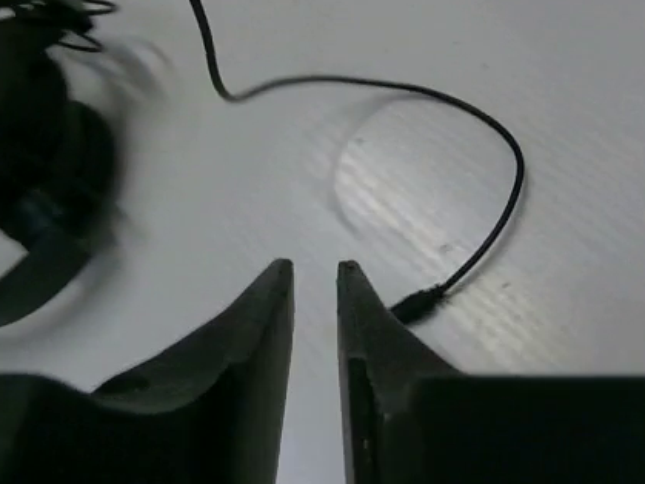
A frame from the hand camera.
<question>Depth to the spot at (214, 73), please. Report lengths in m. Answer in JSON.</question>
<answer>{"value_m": 0.268}</answer>
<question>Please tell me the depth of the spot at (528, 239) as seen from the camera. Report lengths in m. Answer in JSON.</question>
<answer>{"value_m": 0.202}</answer>
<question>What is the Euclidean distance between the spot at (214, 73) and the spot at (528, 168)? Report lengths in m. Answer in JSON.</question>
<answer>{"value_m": 0.144}</answer>
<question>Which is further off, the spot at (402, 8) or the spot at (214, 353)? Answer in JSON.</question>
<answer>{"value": "spot at (402, 8)"}</answer>
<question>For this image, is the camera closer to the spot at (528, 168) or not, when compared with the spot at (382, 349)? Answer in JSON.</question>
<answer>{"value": false}</answer>
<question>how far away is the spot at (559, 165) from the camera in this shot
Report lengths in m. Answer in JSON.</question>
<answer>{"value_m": 0.205}</answer>
